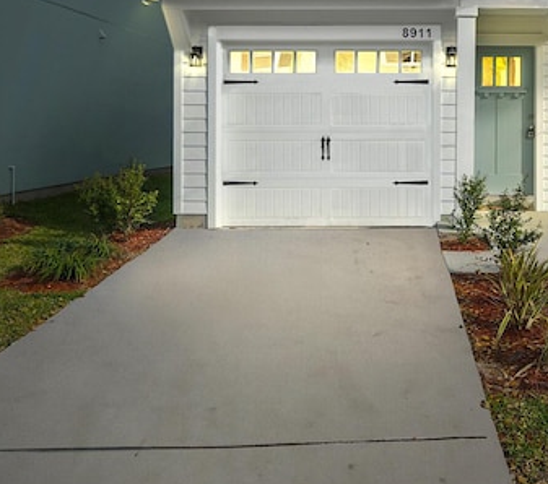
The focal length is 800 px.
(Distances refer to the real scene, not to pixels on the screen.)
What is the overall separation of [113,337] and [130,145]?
12.3 metres

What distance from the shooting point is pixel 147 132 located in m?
18.6

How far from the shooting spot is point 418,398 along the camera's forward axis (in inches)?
177

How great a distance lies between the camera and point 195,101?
9567mm

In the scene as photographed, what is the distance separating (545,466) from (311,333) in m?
2.34

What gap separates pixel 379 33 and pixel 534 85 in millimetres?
2634

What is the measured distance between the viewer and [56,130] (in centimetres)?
1443

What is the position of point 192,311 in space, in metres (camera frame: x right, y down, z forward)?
(-0.62, 0.53, 6.42)

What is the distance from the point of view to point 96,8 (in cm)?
1571

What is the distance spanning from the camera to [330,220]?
9.59 m

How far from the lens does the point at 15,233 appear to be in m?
10.5

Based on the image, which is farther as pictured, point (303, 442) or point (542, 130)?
point (542, 130)

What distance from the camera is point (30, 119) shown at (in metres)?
13.5

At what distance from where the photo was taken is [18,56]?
514 inches

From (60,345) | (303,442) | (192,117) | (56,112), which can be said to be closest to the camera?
(303,442)

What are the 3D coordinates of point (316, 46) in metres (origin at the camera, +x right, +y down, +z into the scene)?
(0.50, -2.36, 9.41)

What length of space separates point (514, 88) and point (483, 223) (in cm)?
229

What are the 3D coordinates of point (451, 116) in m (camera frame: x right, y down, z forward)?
(2.12, -1.51, 9.30)

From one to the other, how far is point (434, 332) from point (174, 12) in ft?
17.5

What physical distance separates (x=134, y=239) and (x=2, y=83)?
16.3 feet

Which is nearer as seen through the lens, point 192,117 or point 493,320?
point 493,320

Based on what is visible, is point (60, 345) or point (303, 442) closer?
point (303, 442)

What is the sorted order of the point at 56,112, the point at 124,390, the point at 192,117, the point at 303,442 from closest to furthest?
the point at 303,442, the point at 124,390, the point at 192,117, the point at 56,112
